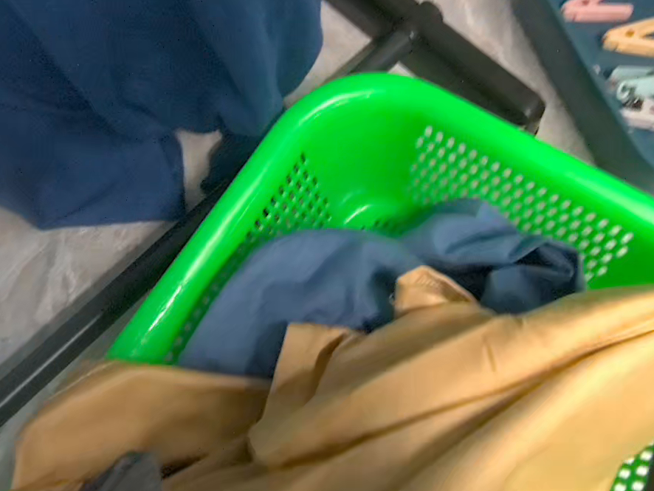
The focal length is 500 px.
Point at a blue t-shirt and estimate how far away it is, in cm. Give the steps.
Pixel: (316, 271)
Opposite edges: (197, 326), (543, 237)
Apparent span = √((543 − 197)² + (326 − 237)²) = 357 px
Actual span ≈ 18.7 cm
Distance from the camera = focal length × actual span / apparent span = 500 × 18.7 / 357 = 26.2 cm
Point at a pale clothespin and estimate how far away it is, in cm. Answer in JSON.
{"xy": [652, 114], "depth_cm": 38.9}
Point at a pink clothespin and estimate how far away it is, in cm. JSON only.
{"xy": [592, 4], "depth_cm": 43.2}
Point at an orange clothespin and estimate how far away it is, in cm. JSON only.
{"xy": [645, 34], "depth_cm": 42.8}
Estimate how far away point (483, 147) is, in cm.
28.9
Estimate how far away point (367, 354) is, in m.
0.218
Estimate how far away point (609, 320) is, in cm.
18.8
